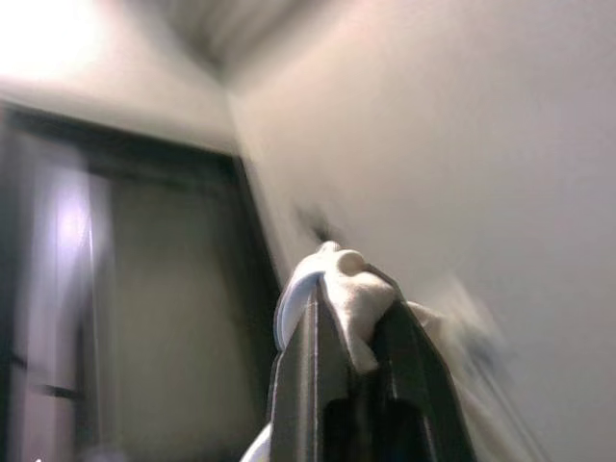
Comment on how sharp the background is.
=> Very blurry, with smeared edges.
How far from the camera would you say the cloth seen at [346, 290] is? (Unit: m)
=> Around 0.084 metres.
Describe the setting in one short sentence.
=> It is an indoor space with a pale wall and a dark-framed door or window.
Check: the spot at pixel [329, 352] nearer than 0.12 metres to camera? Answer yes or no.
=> yes
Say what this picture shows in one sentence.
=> A dark gripper holds a bunched, pale piece of fabric in front of a blurred plain wall and a dark-framed door or window.
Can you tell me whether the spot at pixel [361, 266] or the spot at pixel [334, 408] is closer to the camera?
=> The spot at pixel [334, 408], it seems.
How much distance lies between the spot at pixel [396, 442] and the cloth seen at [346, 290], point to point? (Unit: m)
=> About 0.030 metres.
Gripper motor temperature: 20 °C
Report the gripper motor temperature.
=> 20 °C
